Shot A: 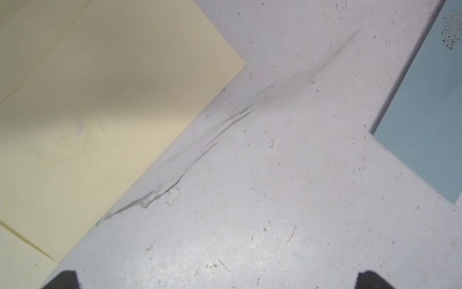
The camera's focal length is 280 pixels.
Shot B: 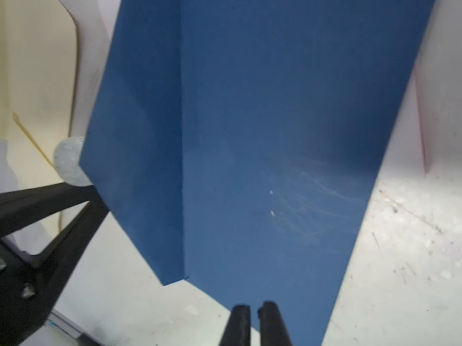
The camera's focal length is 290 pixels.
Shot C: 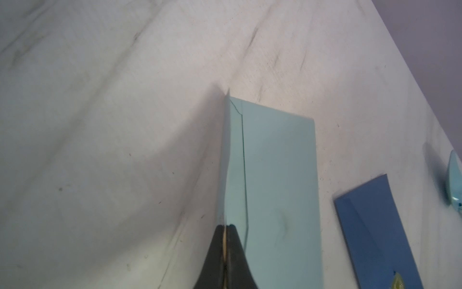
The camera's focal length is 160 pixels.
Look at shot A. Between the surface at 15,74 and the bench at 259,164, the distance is 0.16 m.
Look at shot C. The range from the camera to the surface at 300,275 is 0.15 m.
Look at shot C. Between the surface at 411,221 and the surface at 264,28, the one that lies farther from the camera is the surface at 411,221.
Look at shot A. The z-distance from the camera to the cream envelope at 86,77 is 0.16 m.
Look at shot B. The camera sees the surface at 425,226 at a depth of 0.12 m.
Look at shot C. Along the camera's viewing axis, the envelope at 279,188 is 0.16 m out.
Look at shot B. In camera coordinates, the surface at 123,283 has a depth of 0.33 m.
